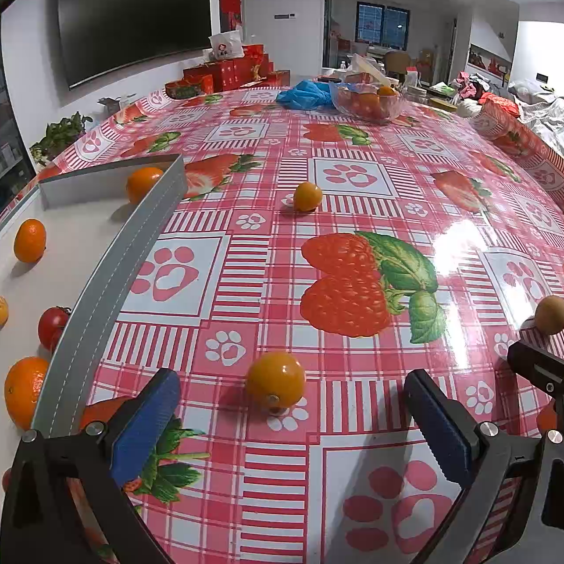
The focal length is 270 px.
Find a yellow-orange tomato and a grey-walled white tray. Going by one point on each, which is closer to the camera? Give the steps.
Yellow-orange tomato: pixel (276, 380), depth ≈ 9.6 cm
Grey-walled white tray: pixel (114, 266), depth ≈ 12.5 cm
Depths: 9.6 < 12.5
Closer: yellow-orange tomato
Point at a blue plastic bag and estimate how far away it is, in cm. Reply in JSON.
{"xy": [305, 95], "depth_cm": 36.7}
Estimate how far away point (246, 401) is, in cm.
11.0
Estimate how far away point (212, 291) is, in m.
0.15
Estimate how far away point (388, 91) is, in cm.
33.4
